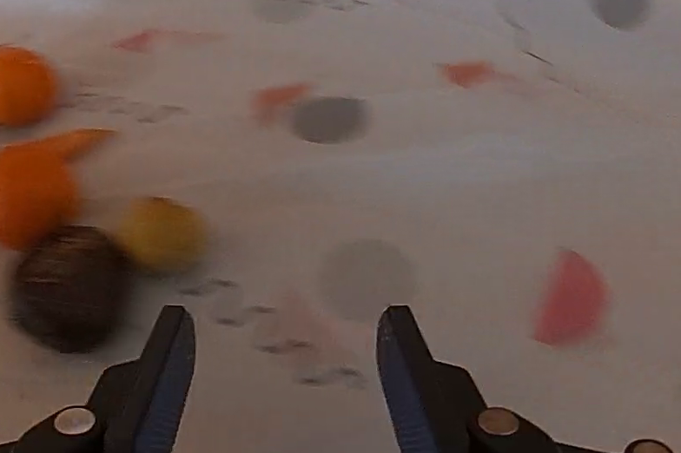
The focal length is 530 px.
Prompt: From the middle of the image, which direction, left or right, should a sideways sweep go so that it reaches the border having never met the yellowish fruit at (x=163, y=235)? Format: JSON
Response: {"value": "right"}

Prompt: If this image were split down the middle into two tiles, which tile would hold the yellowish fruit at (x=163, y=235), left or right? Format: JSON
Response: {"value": "left"}

